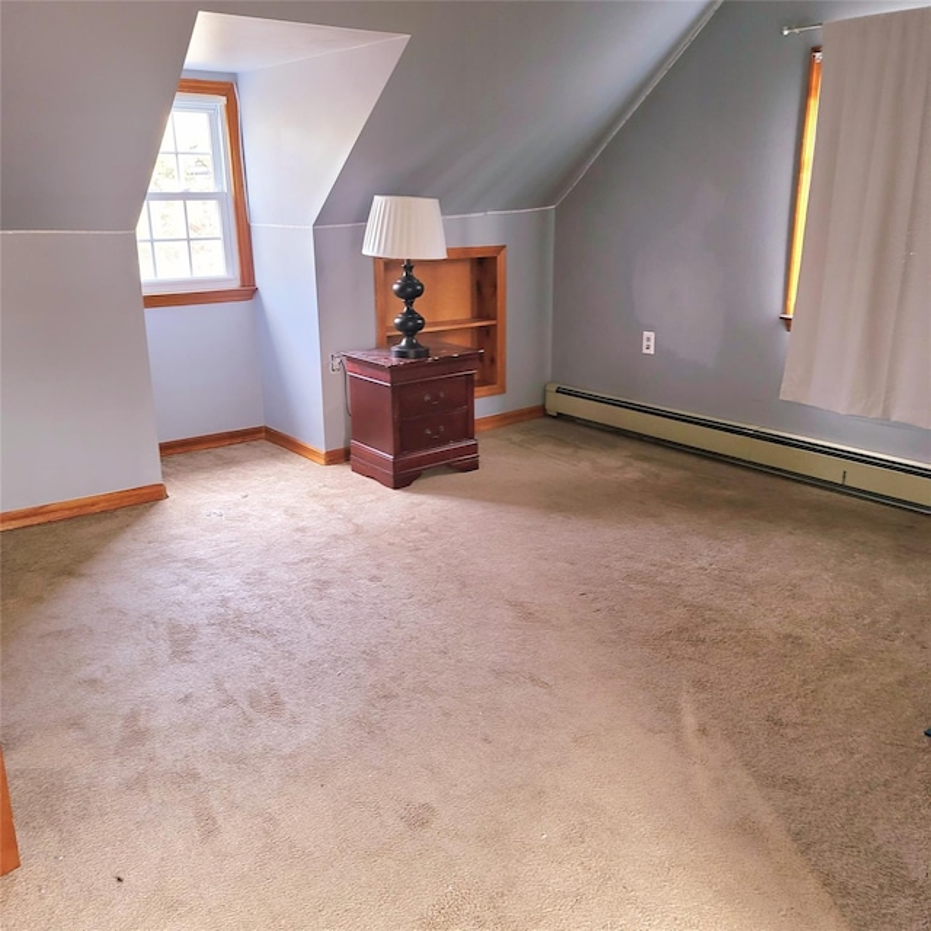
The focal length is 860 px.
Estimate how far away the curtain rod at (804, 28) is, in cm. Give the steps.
Endpoints: (781, 31), (821, 28)
Actual span ≈ 16.1 cm
Span in the image = √((821 - 781)² + (31 - 28)²) = 40 px
Depth = focal length × actual span / span in the image = 860 × 16.1 / 40 = 346.2 cm
